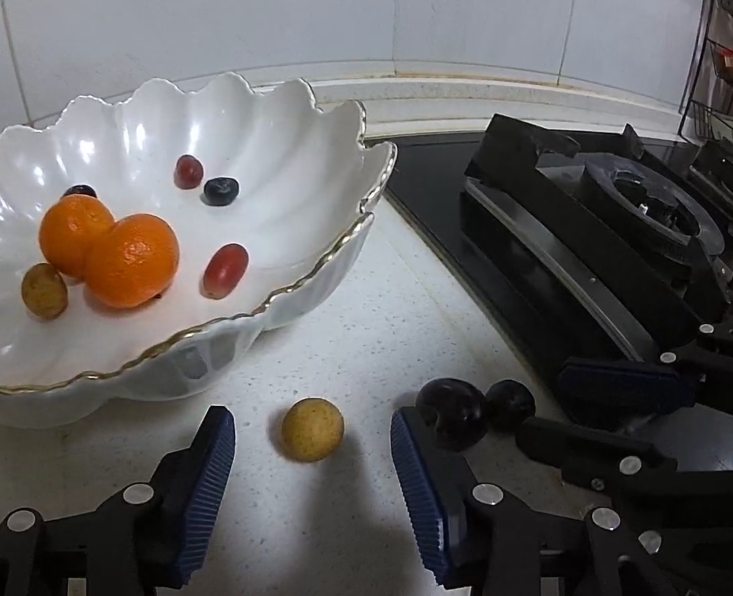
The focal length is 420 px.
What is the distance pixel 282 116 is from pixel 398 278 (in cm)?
13.8

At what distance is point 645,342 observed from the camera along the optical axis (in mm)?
179

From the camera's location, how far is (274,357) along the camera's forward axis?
0.177 metres

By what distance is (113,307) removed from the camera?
0.533ft

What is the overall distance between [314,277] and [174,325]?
0.089 metres

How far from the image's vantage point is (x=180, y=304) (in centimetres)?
18.2

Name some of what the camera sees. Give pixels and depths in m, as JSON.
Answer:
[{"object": "large dark plum", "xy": [452, 414], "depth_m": 0.141}, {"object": "white scalloped bowl", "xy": [317, 283], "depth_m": 0.130}, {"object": "smaller dark plum", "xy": [511, 403], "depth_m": 0.155}, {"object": "black gas stove", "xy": [641, 216], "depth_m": 0.204}, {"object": "small tan fruit", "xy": [314, 430], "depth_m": 0.135}]

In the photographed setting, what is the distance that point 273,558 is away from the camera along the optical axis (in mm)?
116

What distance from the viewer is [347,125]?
0.218 meters

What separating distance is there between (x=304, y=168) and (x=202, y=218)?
0.070m

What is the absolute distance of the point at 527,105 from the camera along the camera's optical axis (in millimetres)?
443

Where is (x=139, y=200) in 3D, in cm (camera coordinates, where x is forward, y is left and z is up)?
(24.5, 15.2, 6.8)

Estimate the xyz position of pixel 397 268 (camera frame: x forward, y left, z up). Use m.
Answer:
(0.227, -0.017, 0.016)

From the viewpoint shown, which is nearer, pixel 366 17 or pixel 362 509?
pixel 362 509

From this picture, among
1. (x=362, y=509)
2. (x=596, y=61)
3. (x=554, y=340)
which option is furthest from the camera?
(x=596, y=61)

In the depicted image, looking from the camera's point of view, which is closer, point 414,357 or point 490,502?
point 490,502

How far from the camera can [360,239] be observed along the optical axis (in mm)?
133

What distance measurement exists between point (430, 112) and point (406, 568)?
0.403 metres
